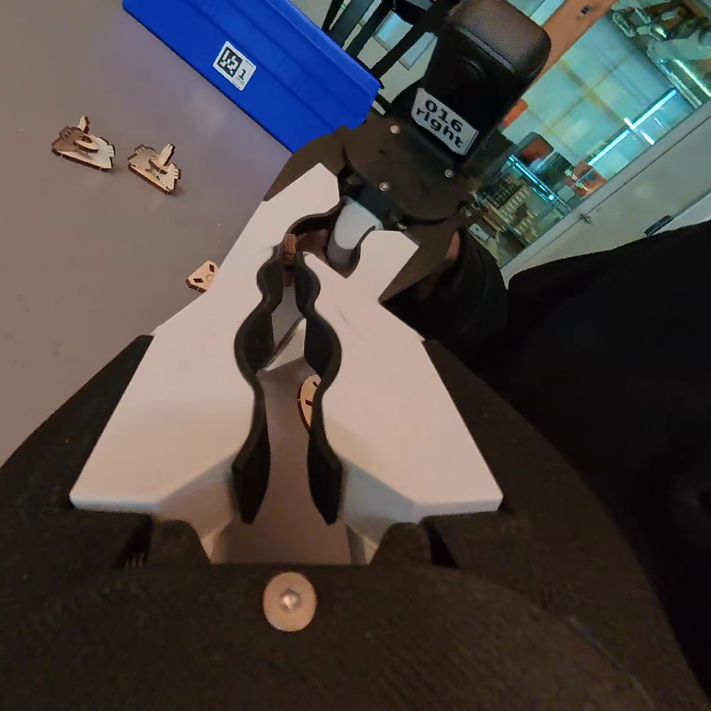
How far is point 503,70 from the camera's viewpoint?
6.96 inches

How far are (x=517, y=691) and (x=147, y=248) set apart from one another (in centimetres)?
22.9

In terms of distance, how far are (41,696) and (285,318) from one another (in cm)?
23.6

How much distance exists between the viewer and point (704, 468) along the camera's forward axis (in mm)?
249

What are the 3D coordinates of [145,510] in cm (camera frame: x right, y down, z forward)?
(-3.0, 2.1, 6.4)

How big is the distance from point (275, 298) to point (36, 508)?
2.76 inches

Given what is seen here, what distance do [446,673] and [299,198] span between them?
0.681 ft

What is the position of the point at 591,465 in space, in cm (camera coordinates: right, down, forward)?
(12.8, 5.7, 28.3)

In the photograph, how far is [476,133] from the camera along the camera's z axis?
0.730 feet

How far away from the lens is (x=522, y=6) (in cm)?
476.0

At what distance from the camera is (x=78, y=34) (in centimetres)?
30.4

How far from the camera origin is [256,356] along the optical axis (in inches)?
4.00

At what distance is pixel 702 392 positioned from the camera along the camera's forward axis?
0.878ft

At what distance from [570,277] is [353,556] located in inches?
11.30

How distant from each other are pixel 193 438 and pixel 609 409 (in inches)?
11.03

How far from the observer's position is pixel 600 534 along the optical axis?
0.229 ft

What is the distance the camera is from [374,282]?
0.22m

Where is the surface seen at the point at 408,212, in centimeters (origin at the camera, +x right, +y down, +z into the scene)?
(2.6, -7.8, 23.5)
